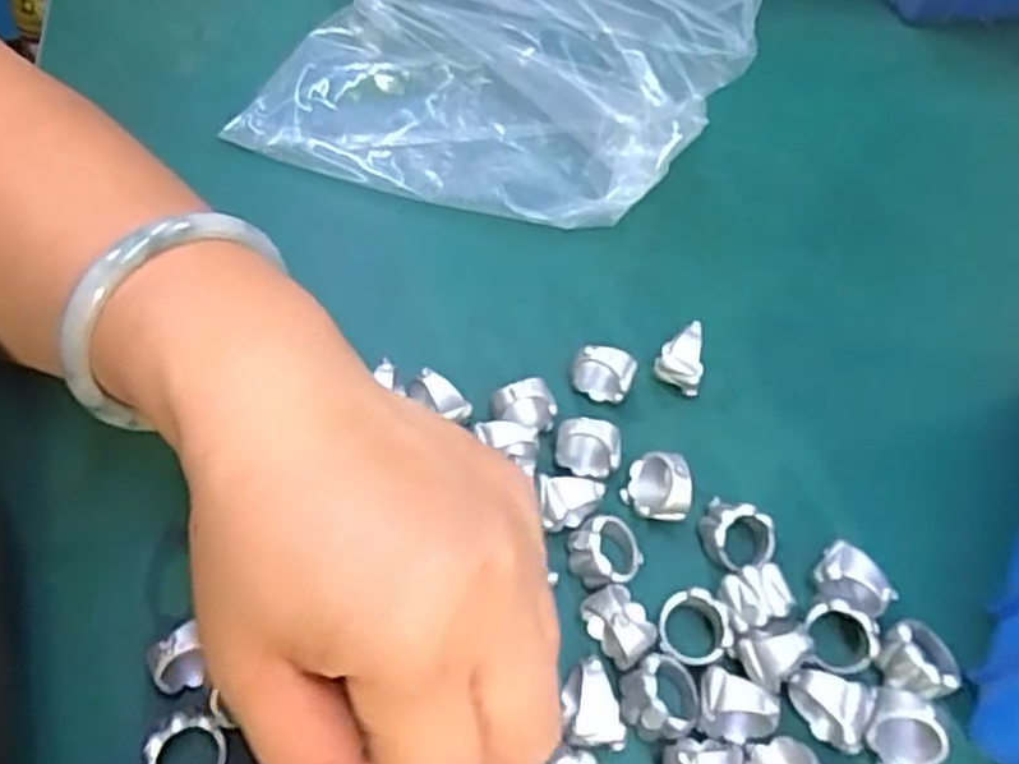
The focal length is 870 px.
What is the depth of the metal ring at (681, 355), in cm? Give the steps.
Endpoints: (691, 322), (690, 398)
True size ≈ 2.8 cm
Apparent size = sqrt((691 - 690)^2 + (398 - 322)^2) = 76 px
Depth = focal length * true size / apparent size = 870 * 2.8 / 76 = 32.1 cm
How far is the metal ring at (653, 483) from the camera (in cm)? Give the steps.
Endpoints: (621, 492), (693, 492)
True size ≈ 2.4 cm
Apparent size = 693 - 621 = 72 px
Depth = focal length * true size / apparent size = 870 * 2.4 / 72 = 29.0 cm
